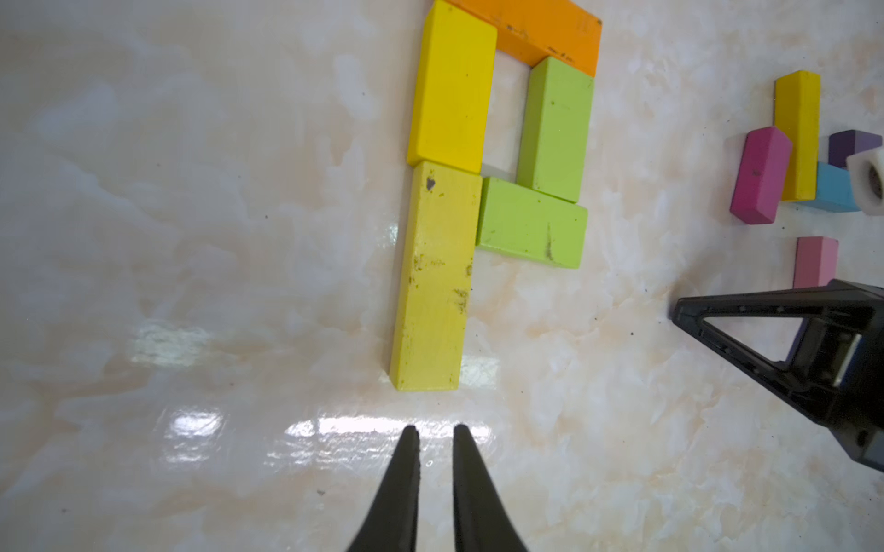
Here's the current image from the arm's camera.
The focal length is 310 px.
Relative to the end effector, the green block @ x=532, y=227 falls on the right.
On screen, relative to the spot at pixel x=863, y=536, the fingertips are higher.
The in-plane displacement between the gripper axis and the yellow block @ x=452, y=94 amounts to 6mm to the right and 91mm up.
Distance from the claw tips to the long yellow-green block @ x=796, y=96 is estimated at 352mm.
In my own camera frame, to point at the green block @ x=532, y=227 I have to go up.
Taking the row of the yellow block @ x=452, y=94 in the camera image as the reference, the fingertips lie below it.
